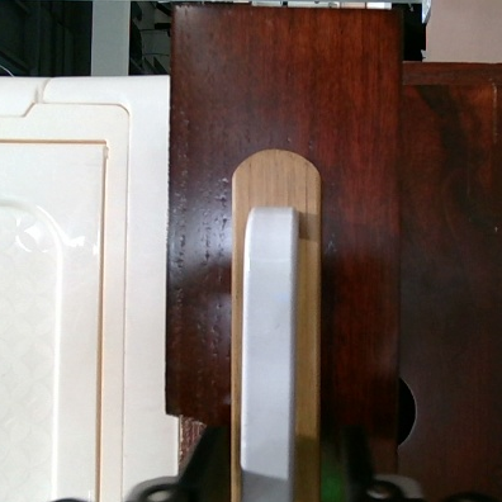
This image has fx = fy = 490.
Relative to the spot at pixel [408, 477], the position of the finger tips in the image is higher.
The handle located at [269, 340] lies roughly 4.6cm from the fingertips.
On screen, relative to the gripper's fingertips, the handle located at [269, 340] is higher.
